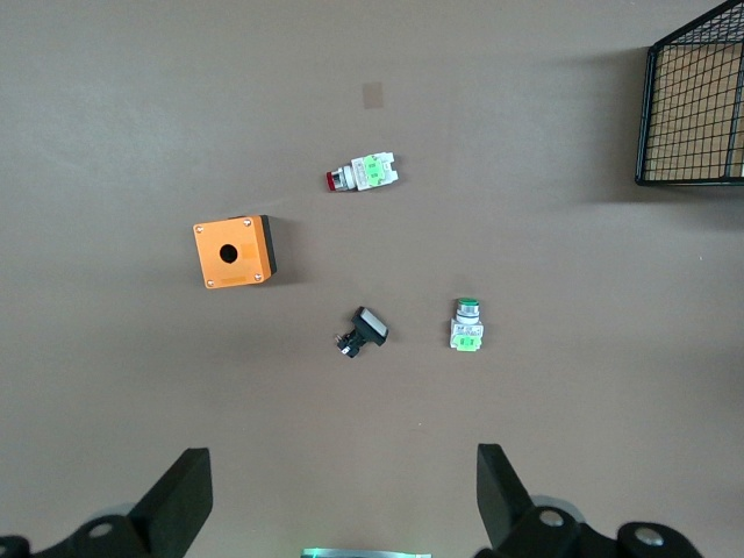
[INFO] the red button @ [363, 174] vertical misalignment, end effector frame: Up 16 cm.
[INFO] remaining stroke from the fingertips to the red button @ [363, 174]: 38 cm.
